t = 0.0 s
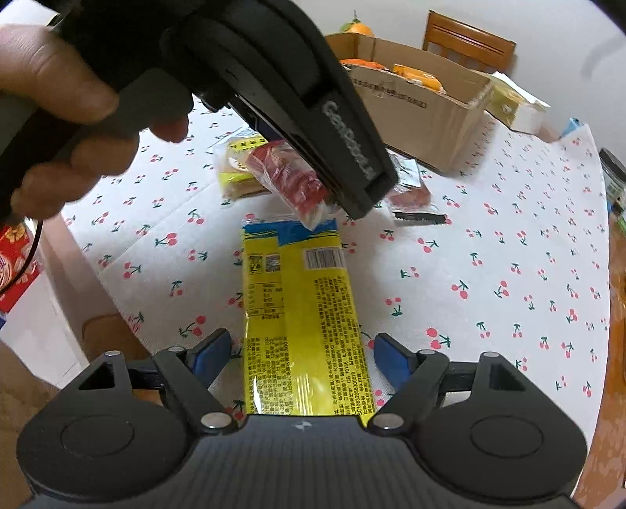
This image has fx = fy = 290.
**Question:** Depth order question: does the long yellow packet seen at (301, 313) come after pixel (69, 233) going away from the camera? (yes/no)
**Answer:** no

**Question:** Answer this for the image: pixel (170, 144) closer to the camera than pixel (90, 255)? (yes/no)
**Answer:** no

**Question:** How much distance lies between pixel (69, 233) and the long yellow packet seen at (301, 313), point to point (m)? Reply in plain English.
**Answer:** Pixel (69, 233) and the long yellow packet seen at (301, 313) are 0.228 m apart.

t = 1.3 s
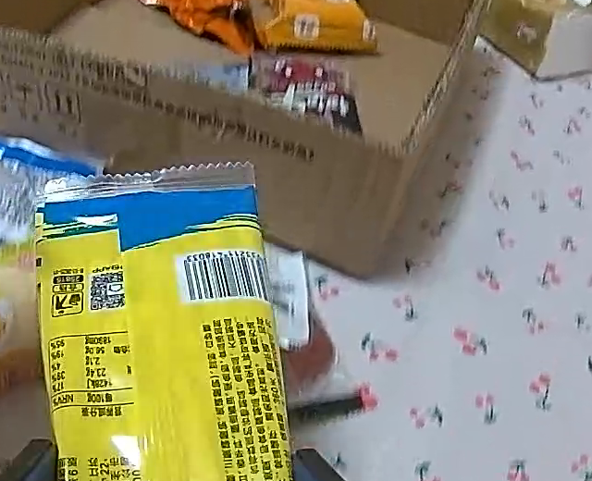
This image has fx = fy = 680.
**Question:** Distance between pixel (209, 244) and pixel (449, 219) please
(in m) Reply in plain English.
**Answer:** The actual distance between pixel (209, 244) and pixel (449, 219) is close to 0.223 m.

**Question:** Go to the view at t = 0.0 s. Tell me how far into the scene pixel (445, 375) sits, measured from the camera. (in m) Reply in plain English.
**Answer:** Along the camera's viewing axis, pixel (445, 375) is 0.080 m out.

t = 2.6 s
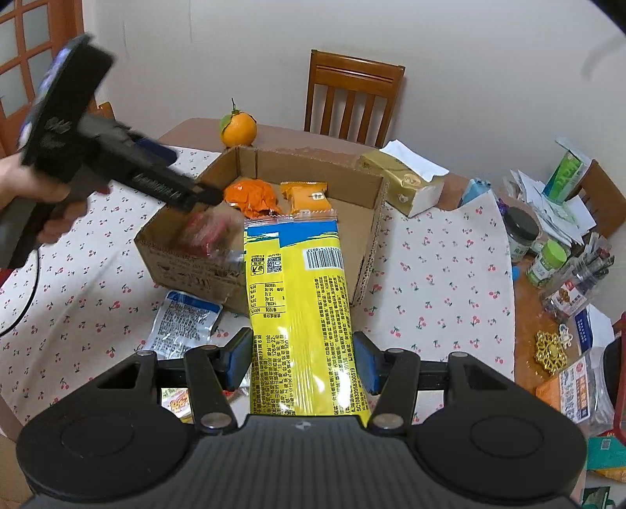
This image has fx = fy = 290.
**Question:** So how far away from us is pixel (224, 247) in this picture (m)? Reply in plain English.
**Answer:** The depth of pixel (224, 247) is 0.357 m.

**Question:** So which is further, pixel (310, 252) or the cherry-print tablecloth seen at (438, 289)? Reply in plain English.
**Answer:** Of the pair pixel (310, 252) and the cherry-print tablecloth seen at (438, 289), the one farther out is the cherry-print tablecloth seen at (438, 289).

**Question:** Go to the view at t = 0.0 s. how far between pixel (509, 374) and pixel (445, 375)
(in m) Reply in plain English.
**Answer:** In the real scene, pixel (509, 374) and pixel (445, 375) are separated by 0.021 m, point to point.

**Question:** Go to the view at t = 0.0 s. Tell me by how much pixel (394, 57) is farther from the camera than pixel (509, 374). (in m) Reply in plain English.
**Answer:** From the viewpoint, pixel (394, 57) is farther than pixel (509, 374) by approximately 0.310 m.

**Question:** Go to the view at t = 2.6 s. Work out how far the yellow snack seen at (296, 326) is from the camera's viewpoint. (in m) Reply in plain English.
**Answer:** The distance between the camera and the yellow snack seen at (296, 326) comes out to 0.143 m.

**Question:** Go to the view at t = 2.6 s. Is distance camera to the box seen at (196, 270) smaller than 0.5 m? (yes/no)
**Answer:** yes

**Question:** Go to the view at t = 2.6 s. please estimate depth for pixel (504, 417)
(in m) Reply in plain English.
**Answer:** As far as I can tell, pixel (504, 417) is 0.049 m from the camera.

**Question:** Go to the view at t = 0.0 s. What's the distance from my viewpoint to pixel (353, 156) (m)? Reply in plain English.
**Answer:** From where the picture was taken, pixel (353, 156) is about 0.078 m away.

